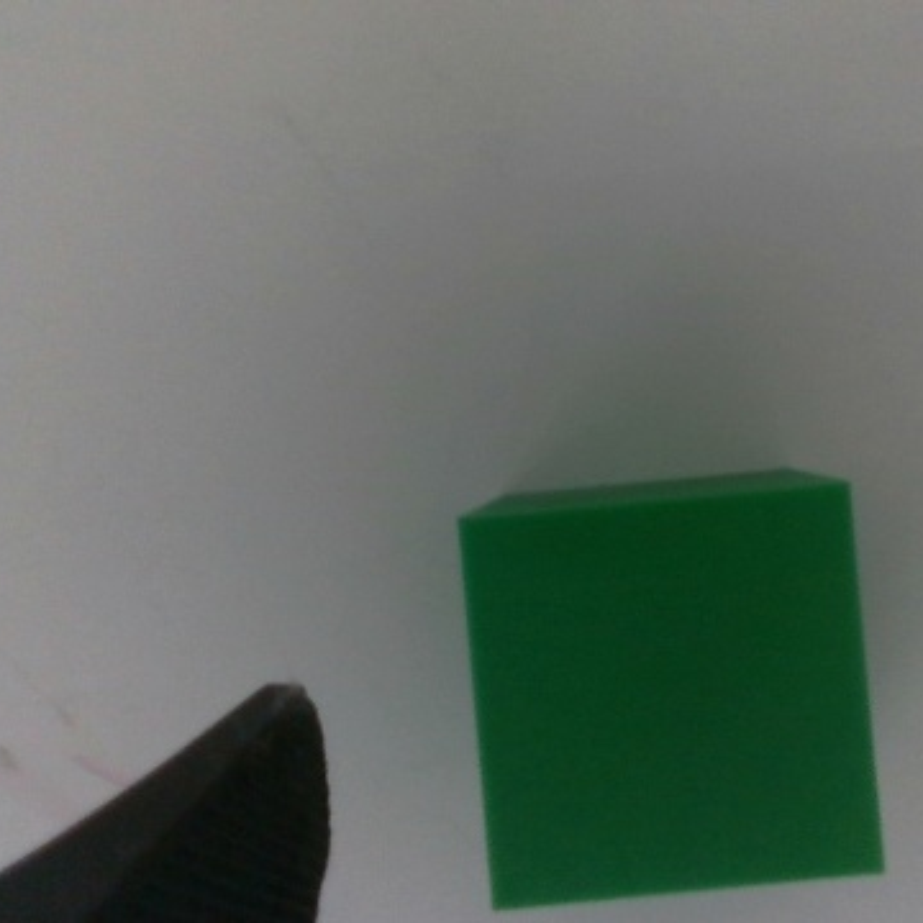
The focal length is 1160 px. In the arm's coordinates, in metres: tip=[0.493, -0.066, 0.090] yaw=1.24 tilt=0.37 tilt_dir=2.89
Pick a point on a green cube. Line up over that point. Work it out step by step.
Green cube: pixel (680, 780)
Where the gripper would land: (675, 713)
Offset right in the picture ~ 0.001 m
Offset up in the picture ~ -0.008 m
Picture right, in the arm's axes = (cos(yaw), sin(yaw)) = (cos(1.24), sin(1.24)) = (0.325, 0.946)
Picture up, in the arm's axes = (-sin(yaw), cos(yaw)) = (-0.946, 0.325)
Move = offset right * picture right + offset up * picture up = 0.001 * (0.325, 0.946) + (-0.008) * (-0.946, 0.325) = (0.008, -0.002) m
Target = tip + move = (0.493, -0.066) + (0.008, -0.002) = (0.501, -0.068) m
Distance to move = sqrt(0.008**2 + (-0.002)**2) = 0.008 m
Already lined up (within 0.02 m)? 0.008 < 0.02, so yes
